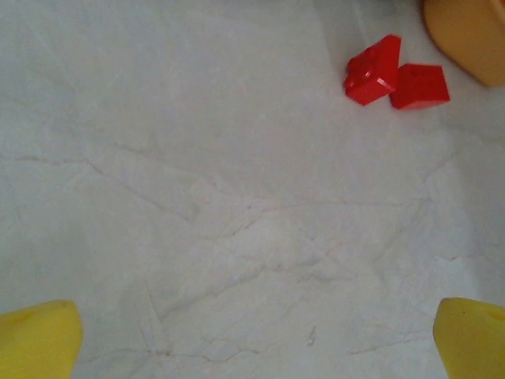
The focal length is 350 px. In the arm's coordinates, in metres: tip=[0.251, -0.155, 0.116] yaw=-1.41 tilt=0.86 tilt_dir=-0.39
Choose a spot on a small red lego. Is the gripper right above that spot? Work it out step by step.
Small red lego: at (422, 88)
Where the gripper would land: (153, 297)
Gap right in the image ≈ 0.194 m
Gap up in the image ≈ 0.152 m
Image right, in the arm's axes = (cos(yaw), sin(yaw)) = (cos(-1.41), sin(-1.41)) = (0.160, -0.987)
Image up, in the arm's axes = (-sin(yaw), cos(yaw)) = (0.987, 0.160)
Move = gap right × image right + gap up × image up = 0.194 × (0.160, -0.987) + 0.152 × (0.987, 0.160) = (0.181, -0.167) m
Goal = tip + move = (0.251, -0.155) + (0.181, -0.167) = (0.432, -0.322) m
Distance to move = √(0.181² + (-0.167)²) = 0.246 m
Lined up (within 0.02 m)? 0.246 ≥ 0.02, so no
